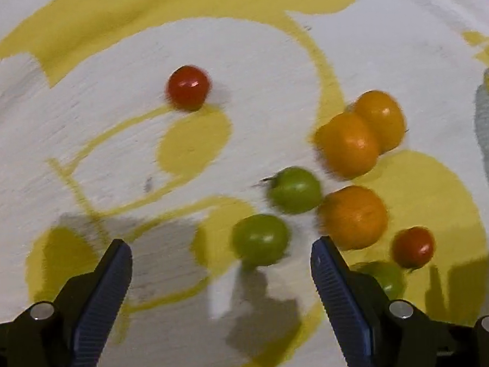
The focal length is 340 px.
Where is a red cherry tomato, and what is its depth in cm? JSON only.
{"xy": [190, 83], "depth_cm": 20.8}
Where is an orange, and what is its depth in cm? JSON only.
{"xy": [353, 214], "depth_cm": 17.8}
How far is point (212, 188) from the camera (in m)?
0.205
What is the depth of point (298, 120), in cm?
22.8
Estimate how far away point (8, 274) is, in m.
0.167
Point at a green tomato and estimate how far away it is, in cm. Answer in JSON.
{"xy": [259, 238], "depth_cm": 17.5}
